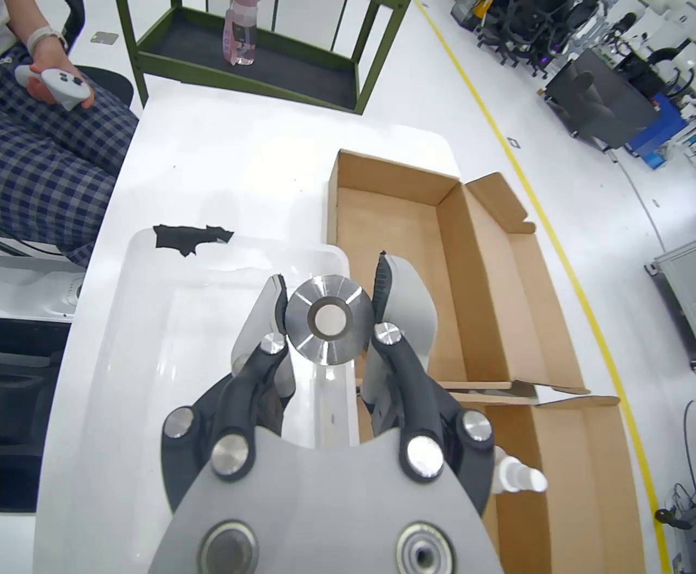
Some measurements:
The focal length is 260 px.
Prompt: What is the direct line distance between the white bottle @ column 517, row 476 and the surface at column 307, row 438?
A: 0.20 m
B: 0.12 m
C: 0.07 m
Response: A

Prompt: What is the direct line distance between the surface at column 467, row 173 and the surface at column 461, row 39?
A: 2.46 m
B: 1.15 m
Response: A

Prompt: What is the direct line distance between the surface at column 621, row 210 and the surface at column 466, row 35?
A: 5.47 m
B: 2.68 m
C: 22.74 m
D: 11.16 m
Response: B

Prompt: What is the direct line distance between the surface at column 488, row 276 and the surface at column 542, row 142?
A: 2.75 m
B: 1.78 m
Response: A

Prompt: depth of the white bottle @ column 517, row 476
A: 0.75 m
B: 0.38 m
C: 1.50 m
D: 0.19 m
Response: D

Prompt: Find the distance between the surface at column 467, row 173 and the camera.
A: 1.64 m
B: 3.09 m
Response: A

